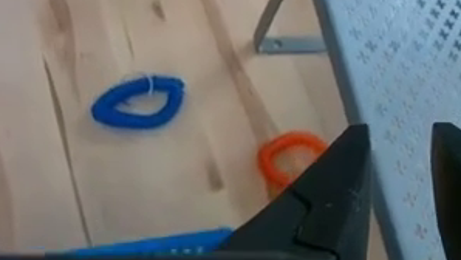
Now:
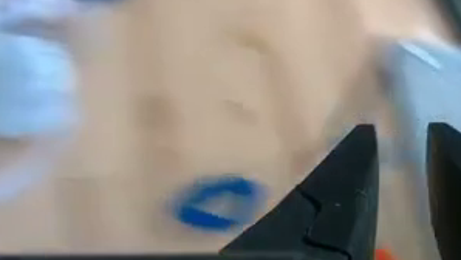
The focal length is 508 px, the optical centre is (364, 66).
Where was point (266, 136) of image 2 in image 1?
[186, 36]
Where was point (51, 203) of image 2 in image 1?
out of view
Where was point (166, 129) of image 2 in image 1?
[71, 32]
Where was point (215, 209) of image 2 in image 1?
[133, 112]
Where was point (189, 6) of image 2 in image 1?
out of view
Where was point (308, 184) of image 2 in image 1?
on the gripper
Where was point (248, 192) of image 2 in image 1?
[168, 94]
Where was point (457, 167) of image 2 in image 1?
on the gripper
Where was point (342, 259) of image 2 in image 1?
on the gripper
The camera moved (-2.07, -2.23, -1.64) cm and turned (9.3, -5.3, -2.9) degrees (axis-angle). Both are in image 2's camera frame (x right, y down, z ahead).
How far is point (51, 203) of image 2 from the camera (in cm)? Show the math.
In image 1: out of view, so can't triangulate
Estimated depth ≈ 32.2 cm
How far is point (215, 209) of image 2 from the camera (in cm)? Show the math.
In image 1: (133, 112)
Lens distortion: small
With the camera's turn undone = (133, 112) rotated by (-9.3, 5.3, 2.9) degrees = (178, 183)
Disparity in x = 178 - 215 = -37 px
Pixels from centre = 178 - 364 = -186 px
Depth = (focal length × move right - pixels from centre × move ahead) / disparity = (508 × (-2.07) - (-186) × (-1.64)) / (-37) = (-1051.56 - 305.04) / (-37) = -1356.6 / (-37) = 36.7 cm
